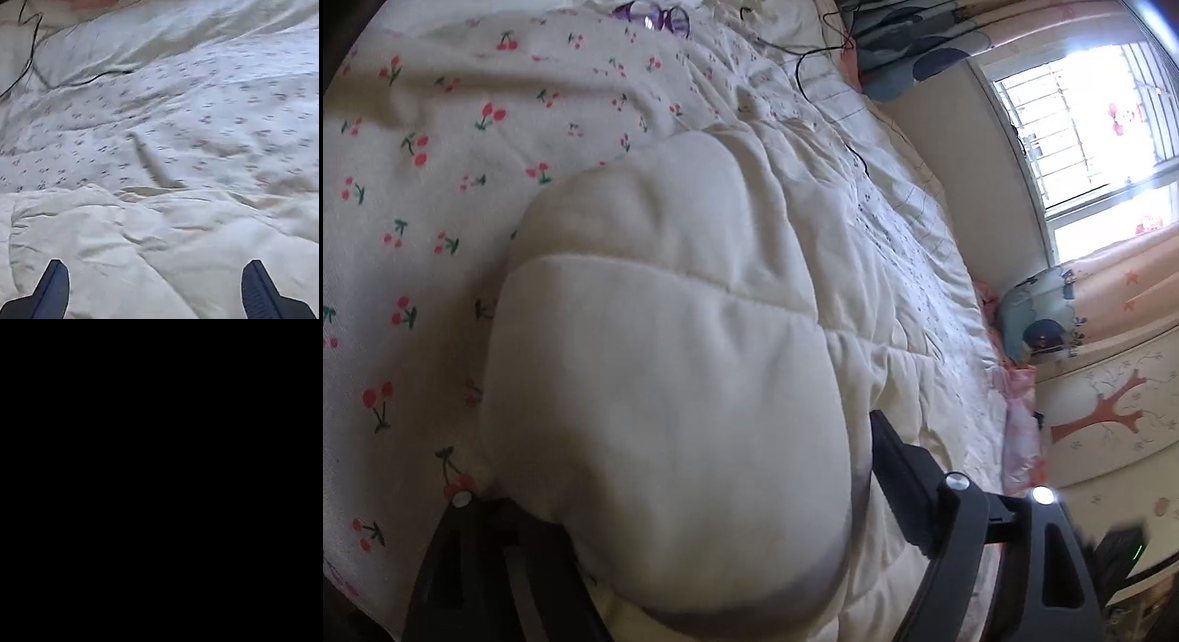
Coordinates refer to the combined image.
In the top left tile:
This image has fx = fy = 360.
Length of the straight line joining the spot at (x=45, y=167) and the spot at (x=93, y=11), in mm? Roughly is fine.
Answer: The Euclidean distance from the spot at (x=45, y=167) to the spot at (x=93, y=11) measures 620 mm.
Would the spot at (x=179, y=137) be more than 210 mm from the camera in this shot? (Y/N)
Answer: Y
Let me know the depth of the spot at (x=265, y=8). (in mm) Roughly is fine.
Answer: The spot at (x=265, y=8) sits 660 mm from the camera.
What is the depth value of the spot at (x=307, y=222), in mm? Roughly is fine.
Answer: The depth of the spot at (x=307, y=222) is 269 mm.
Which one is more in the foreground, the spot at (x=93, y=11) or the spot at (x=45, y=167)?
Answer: The nearer to the camera, of the spot at (x=93, y=11) and the spot at (x=45, y=167), is the spot at (x=45, y=167).
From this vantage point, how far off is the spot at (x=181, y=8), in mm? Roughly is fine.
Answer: In camera coordinates, the spot at (x=181, y=8) has a depth of 769 mm.
